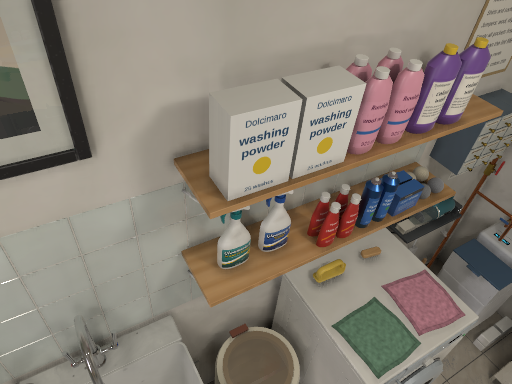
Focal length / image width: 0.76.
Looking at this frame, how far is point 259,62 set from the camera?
0.96 m

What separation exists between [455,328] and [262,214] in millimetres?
900

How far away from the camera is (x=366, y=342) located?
146.1cm

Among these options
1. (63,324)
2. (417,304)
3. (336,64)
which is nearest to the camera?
(336,64)

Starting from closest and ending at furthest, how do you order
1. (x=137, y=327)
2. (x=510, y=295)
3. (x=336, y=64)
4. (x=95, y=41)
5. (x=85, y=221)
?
(x=95, y=41)
(x=85, y=221)
(x=336, y=64)
(x=137, y=327)
(x=510, y=295)

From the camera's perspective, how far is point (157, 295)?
4.468ft

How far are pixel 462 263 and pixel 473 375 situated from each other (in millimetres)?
679

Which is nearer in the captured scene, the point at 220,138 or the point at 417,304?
the point at 220,138

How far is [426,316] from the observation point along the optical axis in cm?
156.1

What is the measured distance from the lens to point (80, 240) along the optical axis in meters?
1.03

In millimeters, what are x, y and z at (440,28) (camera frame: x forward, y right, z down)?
(1241, 584, -518)

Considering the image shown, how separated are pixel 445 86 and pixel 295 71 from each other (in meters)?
0.42

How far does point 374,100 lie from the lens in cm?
96.7

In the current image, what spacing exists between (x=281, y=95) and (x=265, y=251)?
606mm

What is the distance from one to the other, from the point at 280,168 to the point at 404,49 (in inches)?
24.64

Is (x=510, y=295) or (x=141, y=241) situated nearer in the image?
(x=141, y=241)

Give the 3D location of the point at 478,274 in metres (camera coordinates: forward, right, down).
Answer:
(2.085, 1.184, 0.439)

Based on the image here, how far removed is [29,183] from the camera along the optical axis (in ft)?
2.80

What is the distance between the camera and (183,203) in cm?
113.9

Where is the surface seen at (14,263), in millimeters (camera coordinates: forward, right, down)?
(965, -595, 176)

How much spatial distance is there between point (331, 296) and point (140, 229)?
862 millimetres

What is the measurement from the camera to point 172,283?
1.36 meters

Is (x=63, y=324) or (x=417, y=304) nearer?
(x=63, y=324)
